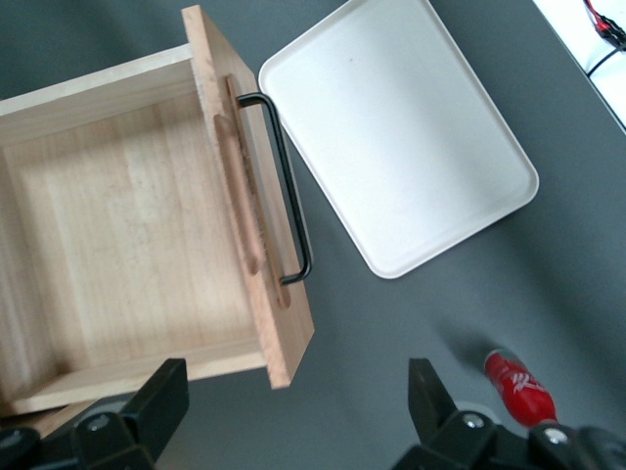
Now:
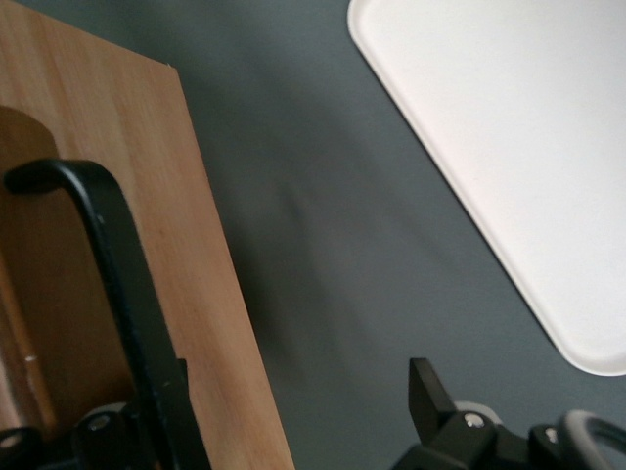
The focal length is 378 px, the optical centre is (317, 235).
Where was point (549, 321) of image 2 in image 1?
[364, 252]
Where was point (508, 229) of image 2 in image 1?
[342, 200]
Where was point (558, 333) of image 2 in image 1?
[369, 258]
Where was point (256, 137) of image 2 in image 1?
hidden
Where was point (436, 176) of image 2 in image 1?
[305, 169]
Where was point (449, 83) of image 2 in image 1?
[312, 119]
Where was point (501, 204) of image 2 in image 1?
[339, 185]
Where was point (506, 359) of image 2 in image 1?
[343, 276]
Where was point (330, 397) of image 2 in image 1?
hidden
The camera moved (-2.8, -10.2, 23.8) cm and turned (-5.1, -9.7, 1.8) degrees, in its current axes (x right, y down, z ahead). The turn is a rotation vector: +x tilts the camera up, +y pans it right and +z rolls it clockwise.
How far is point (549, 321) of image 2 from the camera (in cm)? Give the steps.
Same point in image 1: (364, 252)
Lens distortion: small
Corrected for the turn = (364, 252) rotated by (5.1, 9.7, -1.8) degrees = (431, 216)
Shift in x = 431 − 549 = -118 px
Pixels from centre = 431 − 317 = 114 px
Depth = (focal length × move right − pixels from centre × move ahead) ÷ shift = (378 × (-2.8) − 114 × 23.8) ÷ (-118) = (-1058.4 − 2713.2) ÷ (-118) = -3771.6 ÷ (-118) = 32.0 cm
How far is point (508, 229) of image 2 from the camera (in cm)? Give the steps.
Same point in image 1: (342, 200)
Lens distortion: small
Corrected for the turn = (342, 200) rotated by (5.1, 9.7, -1.8) degrees = (407, 162)
Shift in x = 407 − 508 = -101 px
Pixels from centre = 407 − 317 = 90 px
Depth = (focal length × move right − pixels from centre × move ahead) ÷ shift = (378 × (-2.8) − 90 × 23.8) ÷ (-101) = (-1058.4 − 2142) ÷ (-101) = -3200.4 ÷ (-101) = 31.7 cm
